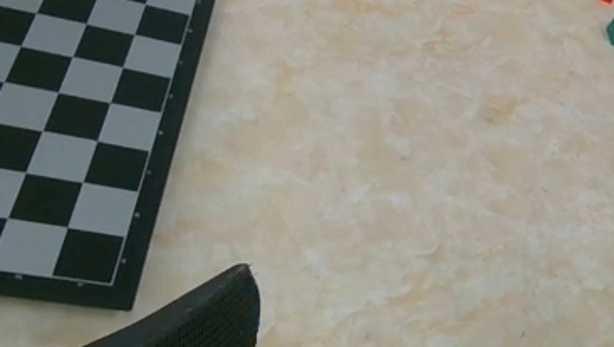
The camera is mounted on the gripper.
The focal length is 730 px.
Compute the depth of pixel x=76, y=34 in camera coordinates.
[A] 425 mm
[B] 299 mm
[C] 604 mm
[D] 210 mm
C
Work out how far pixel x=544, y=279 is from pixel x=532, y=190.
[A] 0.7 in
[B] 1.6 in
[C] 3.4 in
C
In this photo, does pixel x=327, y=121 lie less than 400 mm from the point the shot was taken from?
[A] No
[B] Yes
A
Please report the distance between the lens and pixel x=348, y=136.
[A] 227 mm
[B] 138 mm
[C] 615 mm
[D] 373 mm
C
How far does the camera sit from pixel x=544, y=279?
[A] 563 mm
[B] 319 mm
A
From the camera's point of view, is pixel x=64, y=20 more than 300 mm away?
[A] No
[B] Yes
B
